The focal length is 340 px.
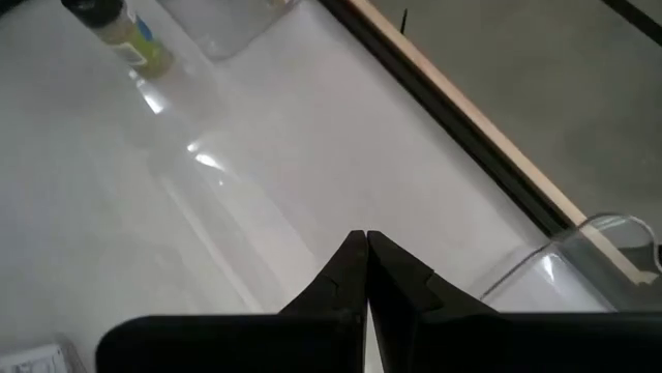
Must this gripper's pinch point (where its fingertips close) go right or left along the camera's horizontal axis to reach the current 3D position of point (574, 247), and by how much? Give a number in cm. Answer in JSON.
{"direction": "right", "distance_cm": 18.1}

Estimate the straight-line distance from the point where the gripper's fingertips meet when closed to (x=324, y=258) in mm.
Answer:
231

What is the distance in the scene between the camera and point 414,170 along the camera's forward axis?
0.349 metres

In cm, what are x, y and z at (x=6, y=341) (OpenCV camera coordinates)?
(-32.5, 15.3, 33.1)

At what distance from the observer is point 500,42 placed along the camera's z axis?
1350 mm

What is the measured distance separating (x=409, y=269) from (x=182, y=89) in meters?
0.394

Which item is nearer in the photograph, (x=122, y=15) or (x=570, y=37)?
(x=122, y=15)

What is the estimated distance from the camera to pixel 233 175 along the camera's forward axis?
0.361 m

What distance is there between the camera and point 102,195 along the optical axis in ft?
1.194

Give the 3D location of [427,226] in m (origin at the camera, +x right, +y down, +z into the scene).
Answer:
(0.094, 0.039, 0.334)

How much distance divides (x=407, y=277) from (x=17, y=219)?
0.466m

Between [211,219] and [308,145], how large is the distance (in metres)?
0.129

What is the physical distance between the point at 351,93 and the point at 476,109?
0.445 ft

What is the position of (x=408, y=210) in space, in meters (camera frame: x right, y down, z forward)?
(0.075, 0.024, 0.340)

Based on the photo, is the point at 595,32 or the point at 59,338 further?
the point at 595,32

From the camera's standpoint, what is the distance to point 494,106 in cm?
128.5

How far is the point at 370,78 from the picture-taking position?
14.91 inches

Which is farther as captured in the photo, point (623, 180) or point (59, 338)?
point (623, 180)

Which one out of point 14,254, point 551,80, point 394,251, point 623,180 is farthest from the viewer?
point 551,80

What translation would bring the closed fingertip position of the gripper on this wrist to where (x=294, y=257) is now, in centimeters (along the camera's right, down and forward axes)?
(-5.0, 5.1, 22.6)

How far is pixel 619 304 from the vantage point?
0.299 m

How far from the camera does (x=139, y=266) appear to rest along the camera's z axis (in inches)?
13.47

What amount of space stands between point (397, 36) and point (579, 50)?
1.354m

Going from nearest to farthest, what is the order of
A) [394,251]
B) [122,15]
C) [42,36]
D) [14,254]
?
1. [394,251]
2. [122,15]
3. [14,254]
4. [42,36]

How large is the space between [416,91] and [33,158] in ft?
1.445

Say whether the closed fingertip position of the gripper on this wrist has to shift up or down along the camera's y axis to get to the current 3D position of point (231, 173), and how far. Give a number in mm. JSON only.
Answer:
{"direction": "up", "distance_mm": 34}

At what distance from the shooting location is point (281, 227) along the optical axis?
343 mm
